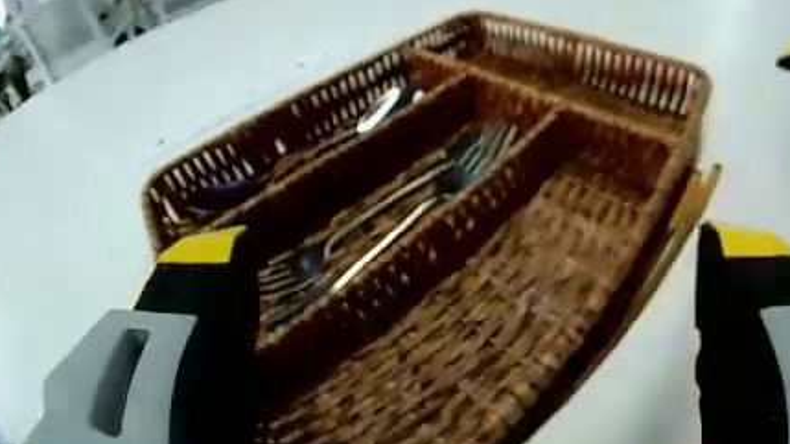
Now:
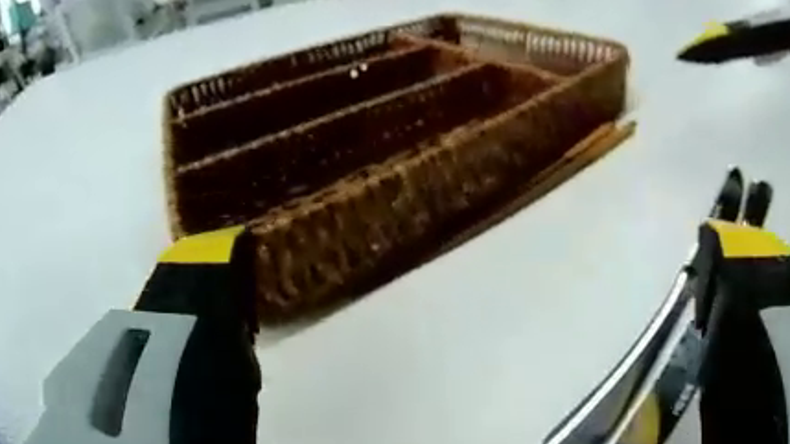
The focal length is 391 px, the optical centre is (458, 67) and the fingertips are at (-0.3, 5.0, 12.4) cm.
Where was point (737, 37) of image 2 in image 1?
out of view
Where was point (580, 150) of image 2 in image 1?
[679, 217]
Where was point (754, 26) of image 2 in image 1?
out of view
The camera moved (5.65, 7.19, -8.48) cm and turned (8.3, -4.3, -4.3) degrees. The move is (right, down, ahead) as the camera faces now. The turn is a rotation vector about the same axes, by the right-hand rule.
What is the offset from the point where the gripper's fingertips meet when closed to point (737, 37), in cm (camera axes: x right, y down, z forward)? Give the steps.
Match in image 1: out of view, so can't triangulate
Estimated depth ≈ 24.0 cm
Right of the camera ≈ 21.0 cm
Down from the camera ≈ -2.2 cm
From the fingertips = (right, down, depth) - fingertips = (21.0, -2.2, 24.0) - (-0.3, 5.0, 12.4) = (21.3, -7.2, 11.6) cm
Would closing now pinch that exact spot? no
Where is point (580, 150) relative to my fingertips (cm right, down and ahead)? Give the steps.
Match in image 1: (679, 217)
Lens distortion: too large to triangulate
Estimated depth ≈ 25.6 cm
Right of the camera ≈ 8.4 cm
Down from the camera ≈ 5.7 cm
From the fingertips = (right, down, depth) - fingertips = (8.4, 5.7, 25.6) - (-0.3, 5.0, 12.4) = (8.7, 0.7, 13.2) cm
Would closing now pinch that exact spot? no
